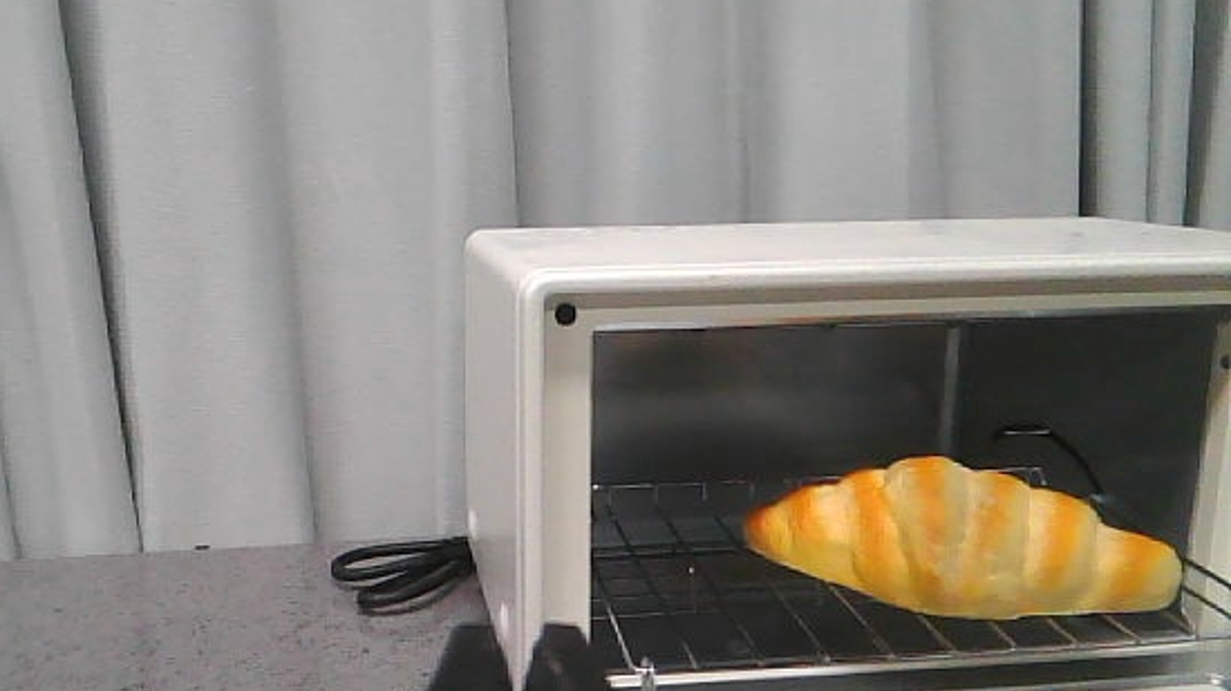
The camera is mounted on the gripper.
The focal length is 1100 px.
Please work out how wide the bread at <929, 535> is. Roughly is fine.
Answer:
Approx. 6 centimetres
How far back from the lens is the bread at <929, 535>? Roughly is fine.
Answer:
Approx. 40 centimetres
